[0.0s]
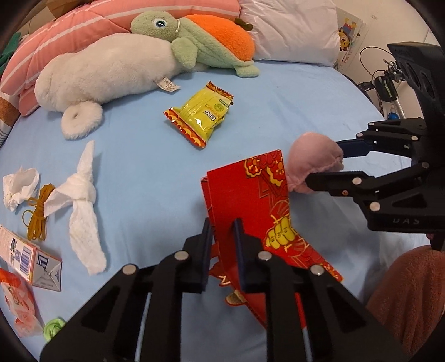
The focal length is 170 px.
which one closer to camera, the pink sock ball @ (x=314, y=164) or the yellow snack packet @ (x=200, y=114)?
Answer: I'd say the pink sock ball.
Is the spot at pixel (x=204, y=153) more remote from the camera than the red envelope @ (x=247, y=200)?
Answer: Yes
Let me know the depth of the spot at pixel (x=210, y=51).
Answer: About 9 in from the camera.
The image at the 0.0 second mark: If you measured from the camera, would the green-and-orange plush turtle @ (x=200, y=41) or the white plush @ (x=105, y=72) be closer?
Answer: The nearer one is the white plush.
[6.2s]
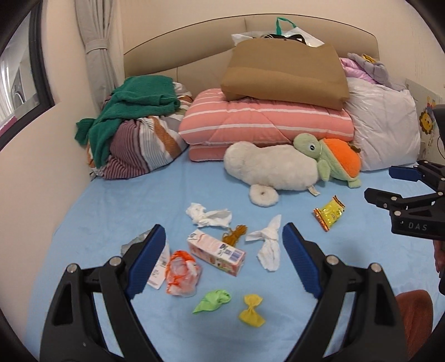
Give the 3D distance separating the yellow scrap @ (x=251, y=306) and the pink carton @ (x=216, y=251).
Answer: Around 5 in, point to point.
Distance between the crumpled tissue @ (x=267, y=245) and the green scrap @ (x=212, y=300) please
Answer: 6 in or so.
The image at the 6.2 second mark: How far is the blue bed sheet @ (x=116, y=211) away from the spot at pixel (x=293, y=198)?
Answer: They're about 23 in apart.
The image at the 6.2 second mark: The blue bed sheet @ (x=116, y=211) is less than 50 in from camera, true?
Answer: Yes
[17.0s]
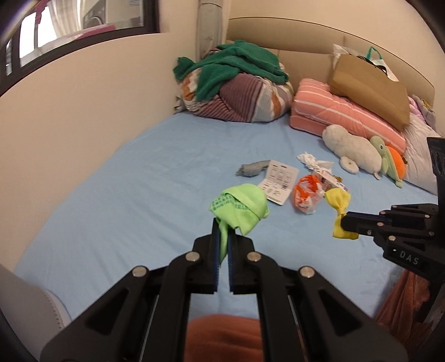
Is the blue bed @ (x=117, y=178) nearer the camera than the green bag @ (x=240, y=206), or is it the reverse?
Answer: It looks like the green bag is nearer.
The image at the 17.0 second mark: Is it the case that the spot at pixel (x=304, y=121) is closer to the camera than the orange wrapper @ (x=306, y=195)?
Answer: No
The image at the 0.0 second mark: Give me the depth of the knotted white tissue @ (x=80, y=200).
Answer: About 5 in.
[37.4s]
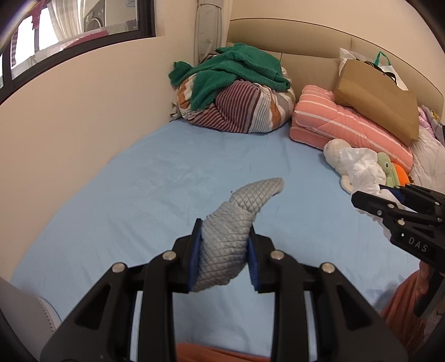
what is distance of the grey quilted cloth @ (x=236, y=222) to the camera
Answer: Approximately 4 in.
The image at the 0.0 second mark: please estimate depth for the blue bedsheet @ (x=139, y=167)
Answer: About 7 in from the camera.
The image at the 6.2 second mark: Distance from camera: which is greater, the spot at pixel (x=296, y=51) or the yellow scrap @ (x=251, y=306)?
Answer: The spot at pixel (x=296, y=51) is the more distant one.
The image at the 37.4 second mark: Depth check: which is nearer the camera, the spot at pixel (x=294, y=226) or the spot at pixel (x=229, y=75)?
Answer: The spot at pixel (x=294, y=226) is nearer the lens.
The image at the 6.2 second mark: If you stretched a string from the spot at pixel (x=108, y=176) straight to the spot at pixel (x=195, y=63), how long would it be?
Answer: It's about 30 in.
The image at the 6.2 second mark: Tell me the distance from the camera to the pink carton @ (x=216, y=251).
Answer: 12 in from the camera.
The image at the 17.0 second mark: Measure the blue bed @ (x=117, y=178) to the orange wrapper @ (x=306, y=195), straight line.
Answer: Around 22 in.
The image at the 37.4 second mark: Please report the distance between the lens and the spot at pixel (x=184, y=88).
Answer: Its depth is about 29 in.
